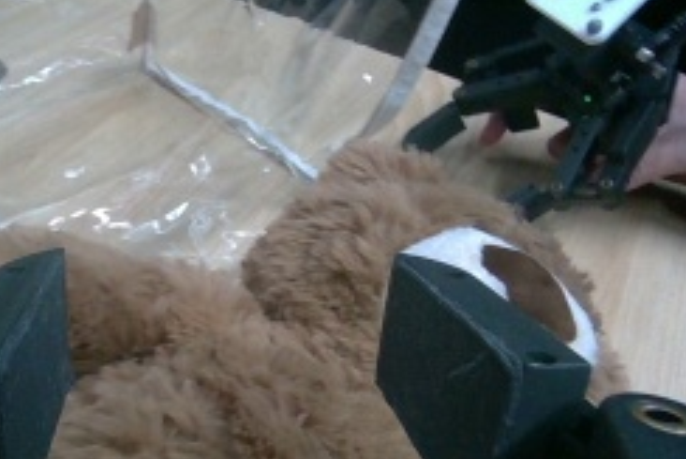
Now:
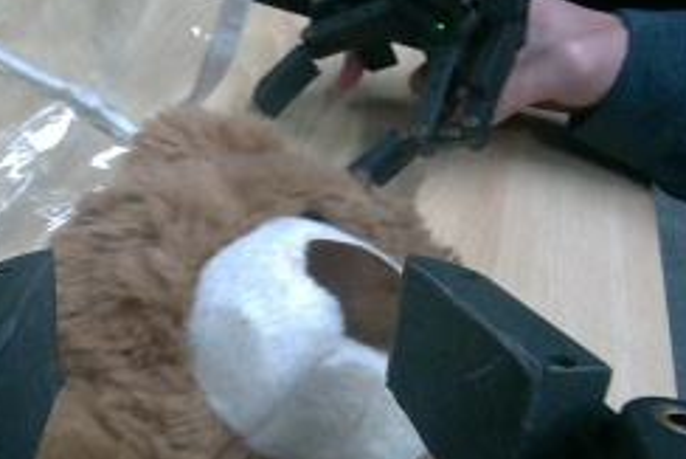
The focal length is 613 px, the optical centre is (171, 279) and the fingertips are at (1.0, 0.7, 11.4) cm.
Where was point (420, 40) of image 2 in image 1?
[565, 109]
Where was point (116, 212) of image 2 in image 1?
[326, 211]
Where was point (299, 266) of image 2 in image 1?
[476, 259]
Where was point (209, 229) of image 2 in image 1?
[402, 230]
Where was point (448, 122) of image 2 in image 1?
[584, 182]
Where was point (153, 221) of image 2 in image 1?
[360, 219]
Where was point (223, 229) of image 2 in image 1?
[413, 231]
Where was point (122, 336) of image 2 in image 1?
[331, 297]
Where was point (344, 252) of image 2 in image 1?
[511, 255]
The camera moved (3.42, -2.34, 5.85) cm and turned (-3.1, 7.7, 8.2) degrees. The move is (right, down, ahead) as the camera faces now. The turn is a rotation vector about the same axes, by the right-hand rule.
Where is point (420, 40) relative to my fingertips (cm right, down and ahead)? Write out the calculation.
Same point in image 1: (565, 109)
Lens distortion: small, but there's too little parallax to triangulate reliably
Depth: about 31.1 cm
Right of the camera = (x - centre x) * depth / focal length = (420 - 171) * 31.1 / 613 = 12.6 cm
Down from the camera = (y - centre y) * depth / focal length = (40 - 279) * 31.1 / 613 = -12.1 cm
Offset = (right, down, depth) - fingertips = (12.6, -12.1, 31.1) - (1.0, 0.7, 11.4) = (11.6, -12.8, 19.7) cm
If I closed now, would that point be between the fingertips? no
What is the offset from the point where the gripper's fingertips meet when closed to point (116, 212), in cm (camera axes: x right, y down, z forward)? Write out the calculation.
Same point in image 1: (326, 211)
Lens distortion: small
With the camera's turn undone = (326, 211) rotated by (3.1, -7.7, -8.2) degrees = (229, 164)
Disparity in x = 229 - 116 = 113 px
Pixels from centre = 229 - 171 = 58 px
Depth = (focal length * move right - pixels from centre * move ahead) / disparity = (613 * 3.42 - 58 * 5.85) / 113 = (2096.46 - 339.3) / 113 = 1757.16 / 113 = 15.6 cm
Right of the camera = (x - centre x) * depth / focal length = (116 - 171) * 15.6 / 613 = -1.4 cm
Down from the camera = (y - centre y) * depth / focal length = (212 - 279) * 15.6 / 613 = -1.7 cm
Offset = (right, down, depth) - fingertips = (-1.4, -1.7, 15.6) - (1.0, 0.7, 11.4) = (-2.4, -2.4, 4.2) cm
If I closed now, would that point be between the fingertips? no
